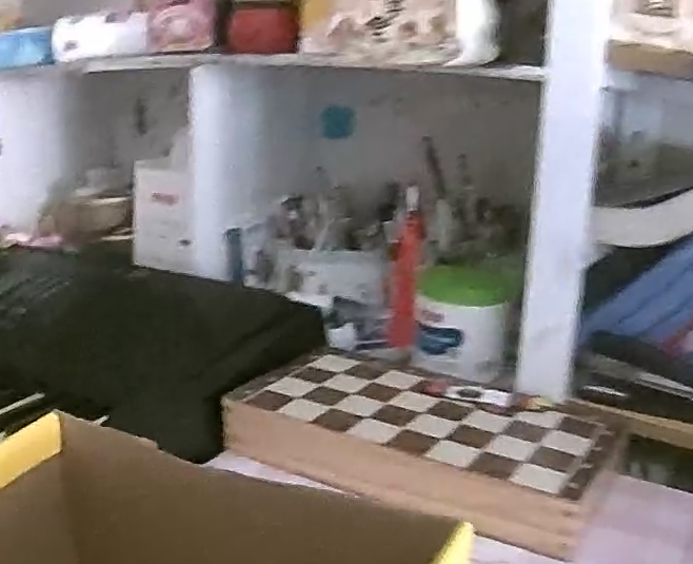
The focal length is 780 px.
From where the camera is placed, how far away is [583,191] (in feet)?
1.87

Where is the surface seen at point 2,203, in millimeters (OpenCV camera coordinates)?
(-487, -125, 1046)

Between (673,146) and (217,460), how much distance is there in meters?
0.54

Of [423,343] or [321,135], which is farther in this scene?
[321,135]

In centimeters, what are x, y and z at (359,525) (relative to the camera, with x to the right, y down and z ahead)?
(0.5, 10.5, 33.1)

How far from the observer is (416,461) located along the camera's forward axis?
0.51 m

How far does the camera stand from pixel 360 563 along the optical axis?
0.33m

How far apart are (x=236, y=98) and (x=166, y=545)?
584mm

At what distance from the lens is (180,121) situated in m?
1.14

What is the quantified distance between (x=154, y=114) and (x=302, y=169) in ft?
1.05

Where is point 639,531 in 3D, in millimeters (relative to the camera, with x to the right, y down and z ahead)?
(205, 171, 504)

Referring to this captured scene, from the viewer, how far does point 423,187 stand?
0.91 m

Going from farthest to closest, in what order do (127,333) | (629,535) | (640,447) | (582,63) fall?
(127,333)
(640,447)
(582,63)
(629,535)

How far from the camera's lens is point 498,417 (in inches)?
22.43

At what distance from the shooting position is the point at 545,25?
61.6cm

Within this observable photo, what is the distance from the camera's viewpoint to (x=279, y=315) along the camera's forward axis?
28.71 inches

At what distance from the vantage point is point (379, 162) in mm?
965

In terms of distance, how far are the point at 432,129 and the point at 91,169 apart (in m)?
0.56

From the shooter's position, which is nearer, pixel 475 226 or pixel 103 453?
pixel 103 453

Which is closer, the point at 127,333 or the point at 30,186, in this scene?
the point at 127,333

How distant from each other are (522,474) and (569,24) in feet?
1.06

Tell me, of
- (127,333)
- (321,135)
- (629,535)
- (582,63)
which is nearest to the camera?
(629,535)

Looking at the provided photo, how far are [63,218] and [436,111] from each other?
0.52m
